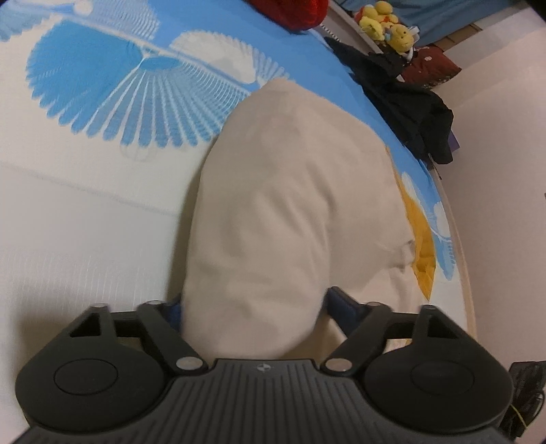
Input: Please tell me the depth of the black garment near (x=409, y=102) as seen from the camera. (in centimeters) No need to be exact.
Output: 77 cm.
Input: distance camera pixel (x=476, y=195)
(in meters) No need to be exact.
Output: Approximately 1.03 m.
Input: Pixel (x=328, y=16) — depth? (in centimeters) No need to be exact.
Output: 82 cm, roughly.
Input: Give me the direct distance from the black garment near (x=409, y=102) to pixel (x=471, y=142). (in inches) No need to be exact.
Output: Roughly 29 in.
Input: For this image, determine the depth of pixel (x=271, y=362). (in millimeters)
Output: Its depth is about 62 mm.
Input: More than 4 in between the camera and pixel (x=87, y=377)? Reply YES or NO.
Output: NO
